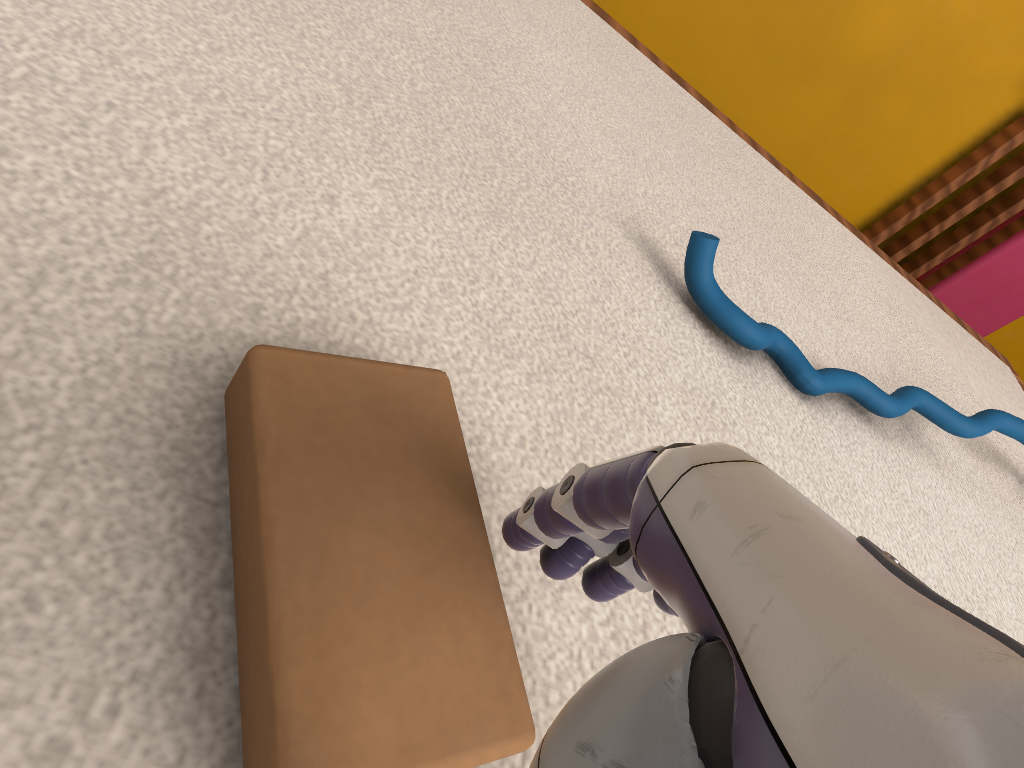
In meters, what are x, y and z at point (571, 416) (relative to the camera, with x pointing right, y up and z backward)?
(0.032, -0.018, -0.351)

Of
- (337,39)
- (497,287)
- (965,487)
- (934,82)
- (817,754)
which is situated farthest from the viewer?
(934,82)

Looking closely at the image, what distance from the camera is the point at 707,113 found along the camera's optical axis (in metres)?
0.880

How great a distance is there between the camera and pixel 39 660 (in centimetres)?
16.7

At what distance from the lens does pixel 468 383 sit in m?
0.317

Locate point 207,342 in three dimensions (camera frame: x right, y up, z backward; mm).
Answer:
(-116, 16, -245)

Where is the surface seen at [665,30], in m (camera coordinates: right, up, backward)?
(0.357, 0.823, -1.505)

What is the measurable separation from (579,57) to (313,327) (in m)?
0.544

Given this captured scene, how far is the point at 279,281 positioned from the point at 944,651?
0.881 feet

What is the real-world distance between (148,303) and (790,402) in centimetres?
46.6

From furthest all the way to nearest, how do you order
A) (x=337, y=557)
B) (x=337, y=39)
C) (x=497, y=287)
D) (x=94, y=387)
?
(x=337, y=39)
(x=497, y=287)
(x=94, y=387)
(x=337, y=557)

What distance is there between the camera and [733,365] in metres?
0.504

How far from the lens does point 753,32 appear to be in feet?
4.891

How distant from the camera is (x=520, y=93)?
545 millimetres

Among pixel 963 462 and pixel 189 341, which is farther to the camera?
pixel 963 462

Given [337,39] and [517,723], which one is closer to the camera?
[517,723]

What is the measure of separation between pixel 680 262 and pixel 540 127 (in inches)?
6.39

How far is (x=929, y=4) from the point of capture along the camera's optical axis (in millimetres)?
1418

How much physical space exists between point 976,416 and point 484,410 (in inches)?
22.89

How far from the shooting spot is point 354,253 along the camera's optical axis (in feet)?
1.048

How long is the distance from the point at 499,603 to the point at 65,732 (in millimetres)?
122

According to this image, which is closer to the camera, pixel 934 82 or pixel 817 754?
pixel 817 754

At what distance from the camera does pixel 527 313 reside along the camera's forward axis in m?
0.379
